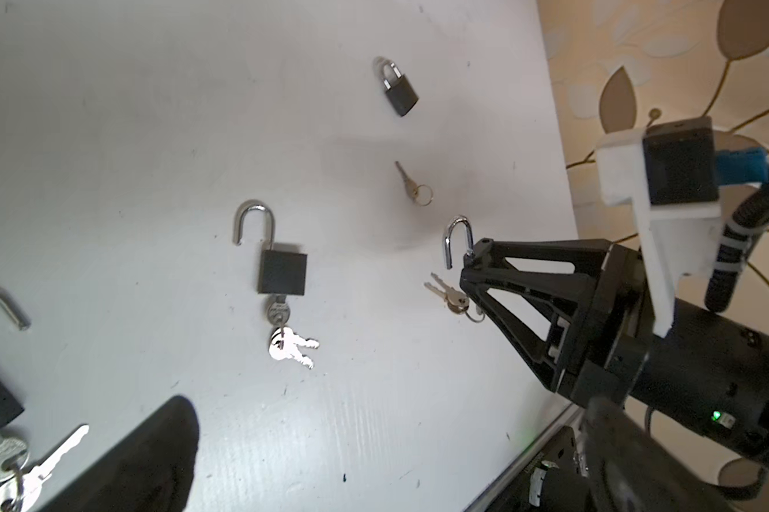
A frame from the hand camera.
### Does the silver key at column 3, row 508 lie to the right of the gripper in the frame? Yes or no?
No

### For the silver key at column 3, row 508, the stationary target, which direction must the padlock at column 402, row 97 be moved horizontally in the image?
Left

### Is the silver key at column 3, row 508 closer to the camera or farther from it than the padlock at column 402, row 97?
Closer

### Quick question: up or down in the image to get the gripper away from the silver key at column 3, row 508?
Up

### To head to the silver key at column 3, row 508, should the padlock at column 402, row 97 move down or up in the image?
Down

